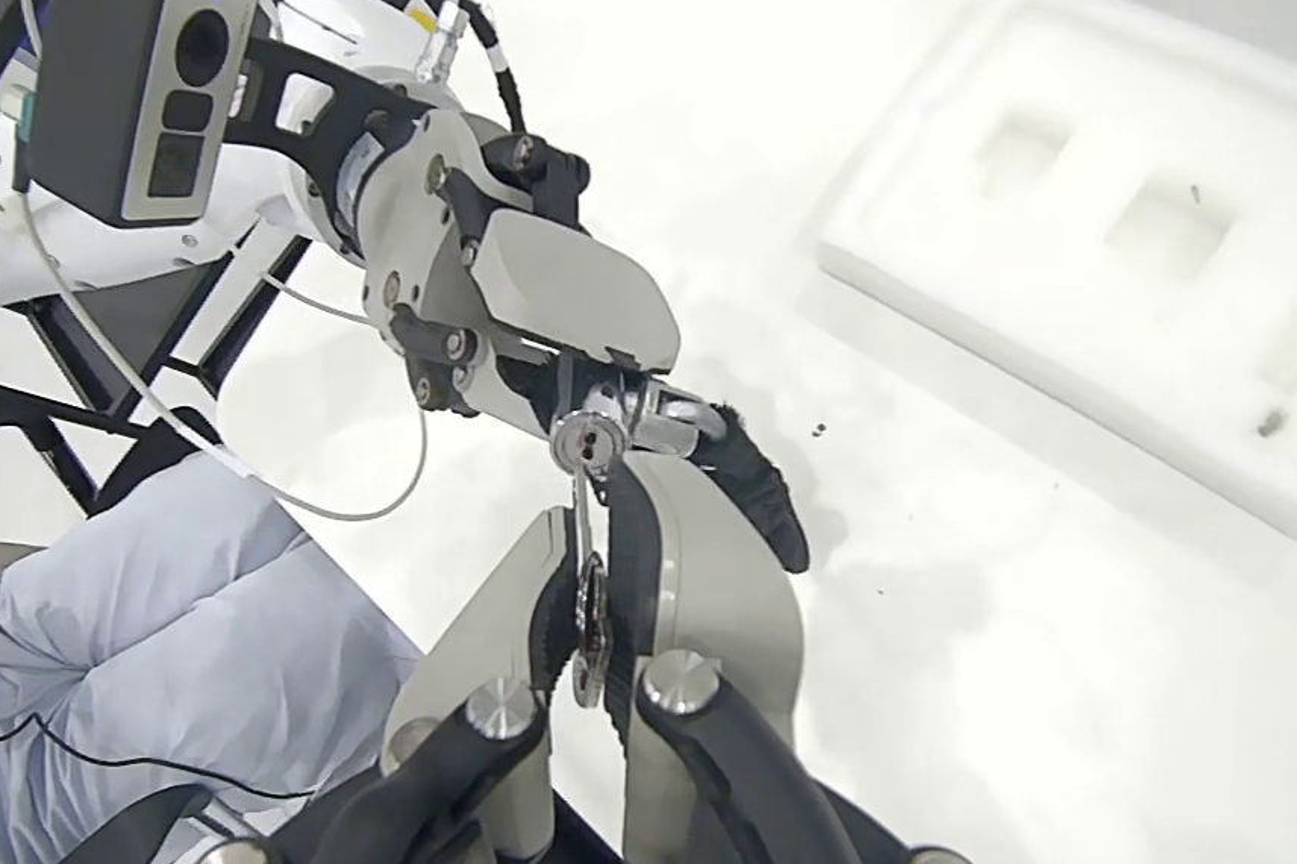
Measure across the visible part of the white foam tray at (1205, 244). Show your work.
Actual span ≈ 21.5 cm
Opposite edges: (1081, 410), (1279, 60)
Span in pixels = √((1279 - 1081)² + (410 - 60)²) = 402 px
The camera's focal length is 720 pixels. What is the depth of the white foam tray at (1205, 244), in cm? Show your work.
Depth = focal length · actual span / span in pixels = 720 · 21.5 / 402 = 38.5 cm
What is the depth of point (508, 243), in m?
0.177
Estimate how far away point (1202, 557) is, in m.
0.373
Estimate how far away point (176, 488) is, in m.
0.756
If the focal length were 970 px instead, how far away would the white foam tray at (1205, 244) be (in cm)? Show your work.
Depth = focal length · actual span / span in pixels = 970 · 21.5 / 402 = 51.9 cm
